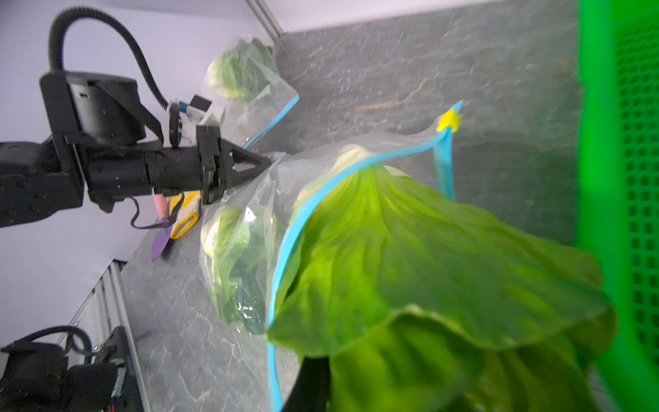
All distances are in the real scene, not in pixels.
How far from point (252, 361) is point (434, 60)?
446 mm

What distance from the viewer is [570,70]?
0.236 meters

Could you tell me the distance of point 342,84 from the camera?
41.7cm

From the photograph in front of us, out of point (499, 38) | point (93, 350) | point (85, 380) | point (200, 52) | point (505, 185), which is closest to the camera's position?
point (505, 185)

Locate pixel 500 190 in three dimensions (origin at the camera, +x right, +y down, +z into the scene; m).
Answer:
(0.163, -0.009, 0.222)

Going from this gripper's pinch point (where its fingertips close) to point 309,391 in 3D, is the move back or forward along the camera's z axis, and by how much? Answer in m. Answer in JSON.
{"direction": "back", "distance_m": 0.034}

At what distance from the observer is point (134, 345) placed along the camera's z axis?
0.407 metres

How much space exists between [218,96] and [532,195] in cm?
58.3

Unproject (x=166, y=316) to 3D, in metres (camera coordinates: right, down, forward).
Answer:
(-0.284, 0.187, 0.397)

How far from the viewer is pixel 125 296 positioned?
0.489 m

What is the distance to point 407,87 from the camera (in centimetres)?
33.6

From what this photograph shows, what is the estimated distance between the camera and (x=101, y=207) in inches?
9.52

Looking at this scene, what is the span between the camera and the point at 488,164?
9.34 inches

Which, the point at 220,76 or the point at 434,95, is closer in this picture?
the point at 434,95

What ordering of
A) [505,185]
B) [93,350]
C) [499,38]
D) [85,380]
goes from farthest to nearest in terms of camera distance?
[93,350] → [85,380] → [499,38] → [505,185]

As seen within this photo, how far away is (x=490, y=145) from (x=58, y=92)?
403mm

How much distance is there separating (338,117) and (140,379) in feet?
1.655

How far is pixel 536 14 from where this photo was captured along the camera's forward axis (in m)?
0.281

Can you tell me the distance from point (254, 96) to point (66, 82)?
291 mm

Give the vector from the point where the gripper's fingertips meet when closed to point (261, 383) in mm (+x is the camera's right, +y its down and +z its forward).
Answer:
(-79, 144, 167)

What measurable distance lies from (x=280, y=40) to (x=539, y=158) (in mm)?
659

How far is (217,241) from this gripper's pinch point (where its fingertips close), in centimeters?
20.1

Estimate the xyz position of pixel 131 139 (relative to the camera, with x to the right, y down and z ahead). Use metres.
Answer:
(-0.203, -0.057, 0.234)

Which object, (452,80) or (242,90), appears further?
(242,90)

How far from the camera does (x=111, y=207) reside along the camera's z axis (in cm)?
24.9

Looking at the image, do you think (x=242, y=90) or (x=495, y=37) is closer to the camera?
(x=495, y=37)

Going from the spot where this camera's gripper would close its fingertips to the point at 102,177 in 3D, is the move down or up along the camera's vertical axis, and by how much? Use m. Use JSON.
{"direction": "up", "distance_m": 0.072}
